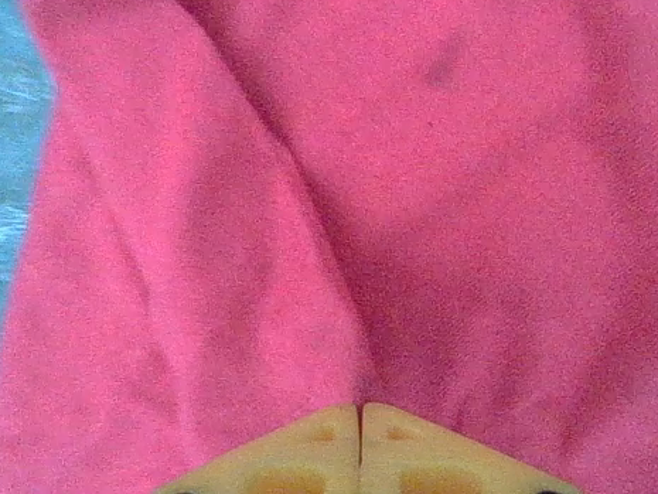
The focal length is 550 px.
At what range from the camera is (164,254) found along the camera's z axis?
0.364 feet

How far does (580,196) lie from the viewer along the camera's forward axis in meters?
0.102

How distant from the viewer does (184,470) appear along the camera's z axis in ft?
0.435

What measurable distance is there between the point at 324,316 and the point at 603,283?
0.054m

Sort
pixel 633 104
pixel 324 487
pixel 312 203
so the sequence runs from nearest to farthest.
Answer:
pixel 324 487 → pixel 633 104 → pixel 312 203

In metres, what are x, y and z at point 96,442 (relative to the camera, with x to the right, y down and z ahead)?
(-0.055, 0.047, 0.137)

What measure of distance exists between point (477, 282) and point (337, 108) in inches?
1.78

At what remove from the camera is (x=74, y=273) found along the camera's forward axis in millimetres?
130

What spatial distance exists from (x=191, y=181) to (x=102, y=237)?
3.2 centimetres

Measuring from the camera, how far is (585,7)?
3.65 inches

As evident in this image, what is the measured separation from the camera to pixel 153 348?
5.04 inches

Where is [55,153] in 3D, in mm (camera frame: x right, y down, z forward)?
(-60, -21, 124)

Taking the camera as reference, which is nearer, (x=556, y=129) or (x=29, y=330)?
(x=556, y=129)

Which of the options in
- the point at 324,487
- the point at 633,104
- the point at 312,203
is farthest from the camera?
the point at 312,203

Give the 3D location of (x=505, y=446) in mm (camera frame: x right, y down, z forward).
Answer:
(36, 41, 113)

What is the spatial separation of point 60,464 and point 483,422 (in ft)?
0.336

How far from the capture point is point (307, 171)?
0.116m

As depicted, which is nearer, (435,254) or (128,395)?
(435,254)

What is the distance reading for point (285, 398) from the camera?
11.2 centimetres

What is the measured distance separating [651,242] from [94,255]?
4.59 inches

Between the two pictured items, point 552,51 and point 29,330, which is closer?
point 552,51

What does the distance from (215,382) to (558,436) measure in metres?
0.070

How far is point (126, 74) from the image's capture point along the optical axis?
4.24 inches
